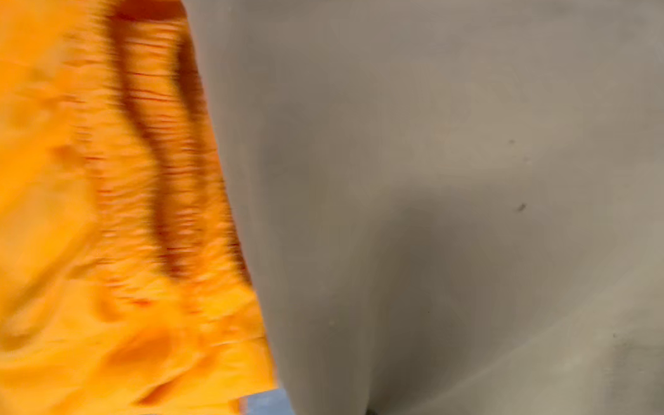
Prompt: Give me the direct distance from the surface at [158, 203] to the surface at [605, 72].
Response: 189 mm

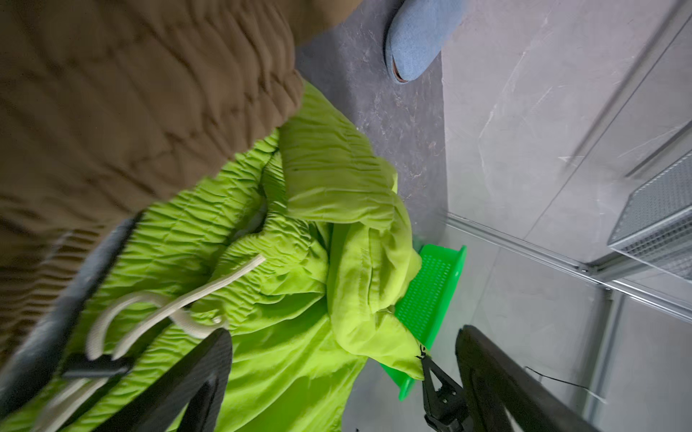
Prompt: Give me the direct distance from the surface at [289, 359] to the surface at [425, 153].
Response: 359 mm

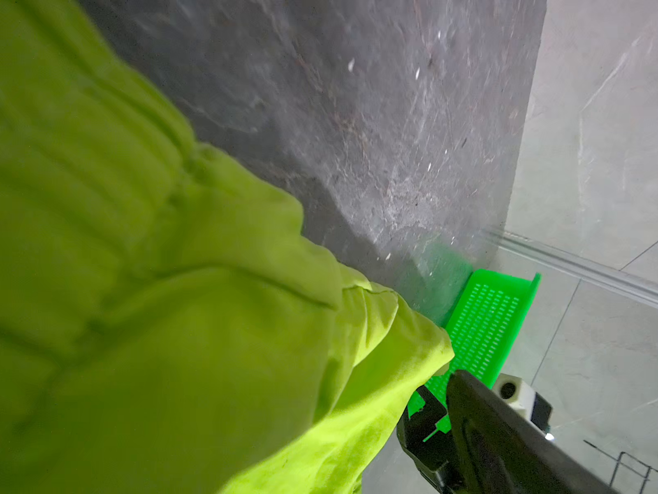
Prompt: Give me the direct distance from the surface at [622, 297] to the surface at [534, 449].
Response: 859 mm

